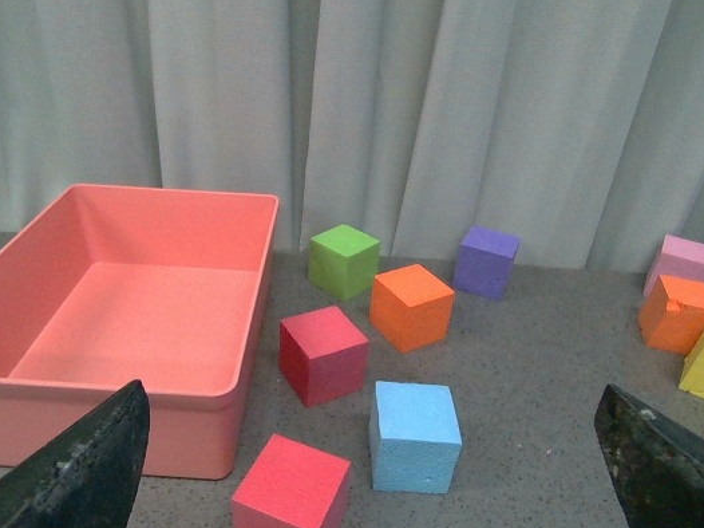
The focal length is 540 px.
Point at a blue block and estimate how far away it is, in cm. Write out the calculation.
Position in the image: (416, 437)
Edges: (413, 490), (418, 383)
Span in pixels = sqrt((418 - 413)^2 + (490 - 383)^2) = 107 px
Actual span ≈ 8.2 cm
Depth = focal length * actual span / span in pixels = 540 * 8.2 / 107 = 41.4 cm
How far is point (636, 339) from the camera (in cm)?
60.1
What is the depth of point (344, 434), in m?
0.460
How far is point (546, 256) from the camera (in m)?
0.718
